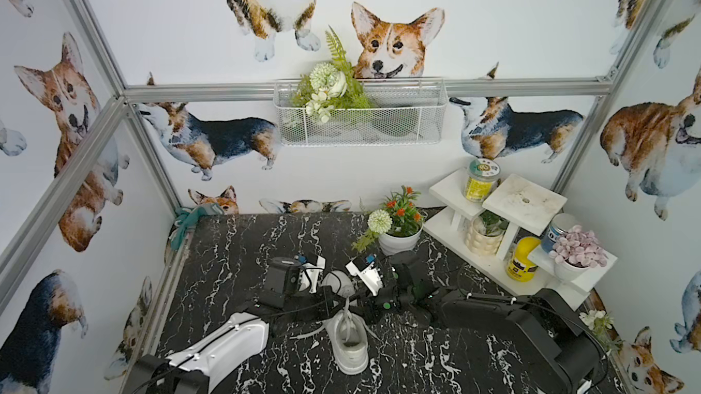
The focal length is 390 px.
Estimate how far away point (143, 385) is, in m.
0.455
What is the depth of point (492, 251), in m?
1.100
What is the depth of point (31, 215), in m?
0.665
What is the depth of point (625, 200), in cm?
93.9
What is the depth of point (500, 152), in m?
1.121
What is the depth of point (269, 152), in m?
1.102
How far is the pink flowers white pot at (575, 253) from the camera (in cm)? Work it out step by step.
Edge pixels: (565, 232), (585, 274)
Actual span ≈ 9.9 cm
Span in the image = √((585 - 565)² + (274 - 232)²) = 47 px
Distance from the camera = focal length × actual span / span in the image = 390 × 9.9 / 47 = 82.1 cm
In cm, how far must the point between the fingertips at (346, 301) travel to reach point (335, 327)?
6.7
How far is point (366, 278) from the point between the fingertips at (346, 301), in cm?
8.1
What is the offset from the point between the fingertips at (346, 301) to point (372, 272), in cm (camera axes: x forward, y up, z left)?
-3.2, 6.9, -5.8
